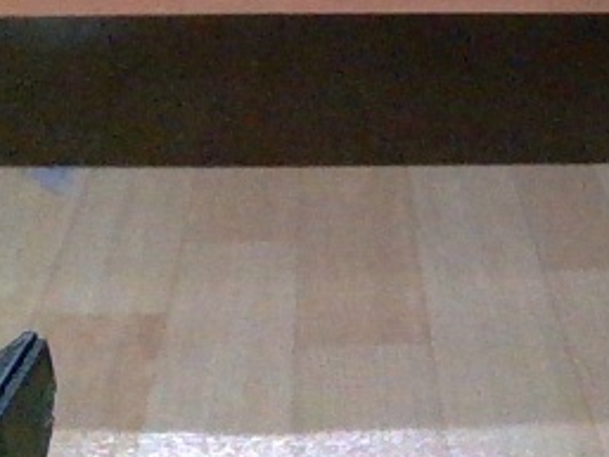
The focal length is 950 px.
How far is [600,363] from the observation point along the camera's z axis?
0.863 meters

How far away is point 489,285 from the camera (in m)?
0.956

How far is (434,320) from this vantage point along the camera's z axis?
91.8 centimetres

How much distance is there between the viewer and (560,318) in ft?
2.994

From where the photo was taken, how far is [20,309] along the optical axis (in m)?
0.953

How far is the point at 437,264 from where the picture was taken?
38.84 inches

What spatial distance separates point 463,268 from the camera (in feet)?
3.219

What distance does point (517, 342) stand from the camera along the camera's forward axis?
892 mm
